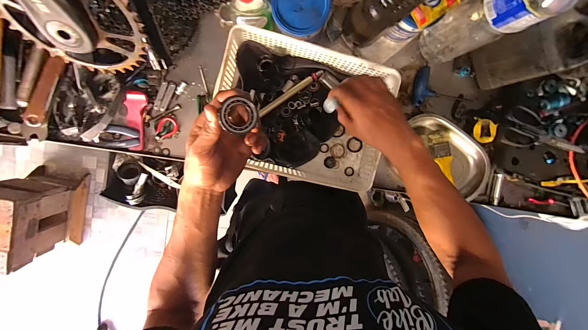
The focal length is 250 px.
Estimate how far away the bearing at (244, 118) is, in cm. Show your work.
Opposite edges: (218, 115), (258, 115)
Real size ≈ 4.5 cm
Size in pixels = 258 − 218 = 40 px
Distance from the camera = focal length × real size ÷ size in pixels = 250 × 4.5 ÷ 40 = 28.1 cm
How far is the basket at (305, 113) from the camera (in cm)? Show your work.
Opposite edges: (224, 47), (397, 96)
Real size ≈ 36.2 cm
Size in pixels = √((397 − 224)² + (96 − 47)²) = 180 px
Distance from the camera = focal length × real size ÷ size in pixels = 250 × 36.2 ÷ 180 = 50.3 cm
